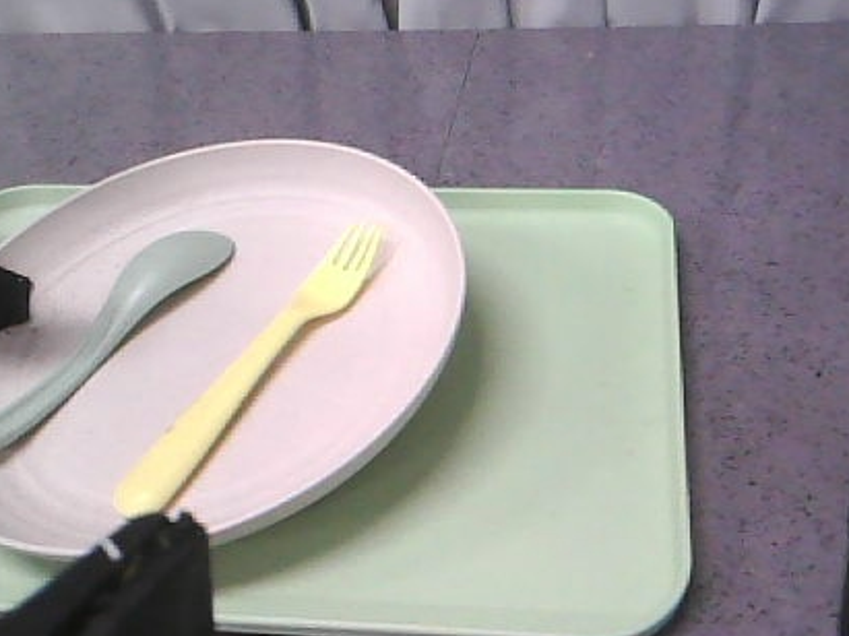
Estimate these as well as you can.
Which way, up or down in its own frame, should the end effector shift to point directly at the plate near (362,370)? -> Down.
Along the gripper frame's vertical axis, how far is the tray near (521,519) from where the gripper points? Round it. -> 13 centimetres down.
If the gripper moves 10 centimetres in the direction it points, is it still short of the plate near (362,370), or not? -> Yes.
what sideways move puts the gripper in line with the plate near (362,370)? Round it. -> 6 centimetres left.
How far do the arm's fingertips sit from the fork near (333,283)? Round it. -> 38 centimetres.
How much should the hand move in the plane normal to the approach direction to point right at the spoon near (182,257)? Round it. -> 16 centimetres left, 8 centimetres down.
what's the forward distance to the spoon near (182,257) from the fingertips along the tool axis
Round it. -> 37 centimetres.
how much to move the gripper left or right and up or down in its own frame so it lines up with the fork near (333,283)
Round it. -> 8 centimetres left, 9 centimetres down.
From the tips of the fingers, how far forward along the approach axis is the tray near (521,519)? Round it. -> 22 centimetres.
